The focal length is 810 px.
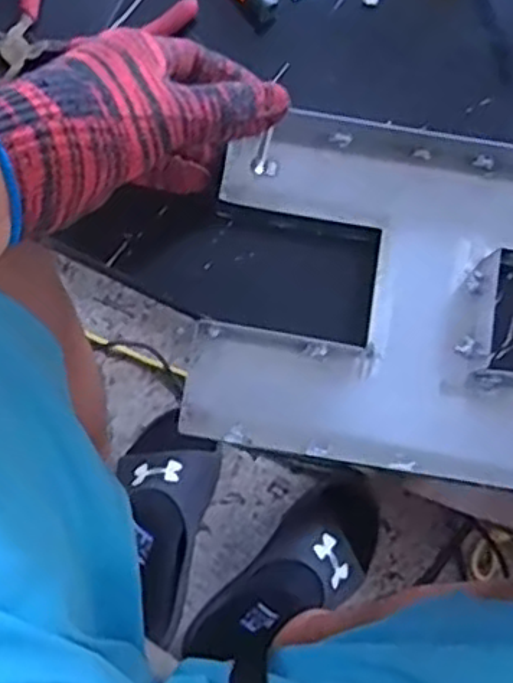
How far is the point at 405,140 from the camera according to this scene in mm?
462

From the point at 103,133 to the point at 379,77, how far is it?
204 mm

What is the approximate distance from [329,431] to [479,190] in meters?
0.161

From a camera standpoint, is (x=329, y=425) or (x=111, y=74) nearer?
(x=111, y=74)

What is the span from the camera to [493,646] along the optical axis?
0.507m

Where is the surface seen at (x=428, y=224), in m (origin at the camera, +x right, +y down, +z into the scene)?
(0.095, -0.066, 0.455)

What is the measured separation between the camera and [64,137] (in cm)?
32.2

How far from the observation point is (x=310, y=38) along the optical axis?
1.531 feet

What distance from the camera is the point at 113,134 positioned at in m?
0.333

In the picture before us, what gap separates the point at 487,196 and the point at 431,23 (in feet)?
0.360

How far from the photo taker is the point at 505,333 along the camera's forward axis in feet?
1.488

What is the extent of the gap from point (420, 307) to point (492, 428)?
0.241 ft

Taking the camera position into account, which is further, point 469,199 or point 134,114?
point 469,199

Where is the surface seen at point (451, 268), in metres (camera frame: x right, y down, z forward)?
(0.107, -0.041, 0.454)

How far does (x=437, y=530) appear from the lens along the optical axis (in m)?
1.028

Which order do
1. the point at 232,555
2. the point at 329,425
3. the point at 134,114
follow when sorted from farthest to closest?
the point at 232,555
the point at 329,425
the point at 134,114

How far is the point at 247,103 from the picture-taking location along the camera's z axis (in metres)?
0.365

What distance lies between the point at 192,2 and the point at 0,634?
1.242 ft

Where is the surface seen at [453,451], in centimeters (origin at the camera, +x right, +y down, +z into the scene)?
(10.2, 5.7, 43.9)

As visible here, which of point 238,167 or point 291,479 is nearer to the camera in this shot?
point 238,167

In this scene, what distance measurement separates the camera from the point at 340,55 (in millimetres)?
466

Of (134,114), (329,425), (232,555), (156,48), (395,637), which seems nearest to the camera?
(134,114)

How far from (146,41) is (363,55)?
0.150 m
